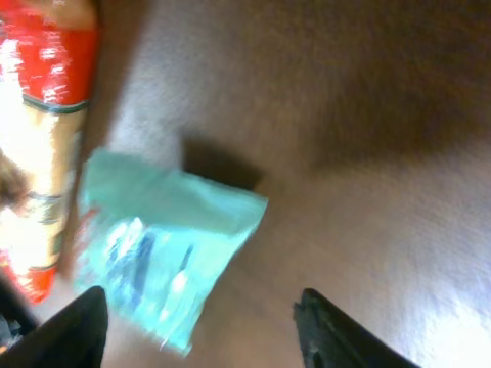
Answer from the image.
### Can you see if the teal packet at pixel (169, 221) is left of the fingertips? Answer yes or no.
Yes

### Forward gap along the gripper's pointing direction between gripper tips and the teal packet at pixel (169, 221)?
3.7 cm

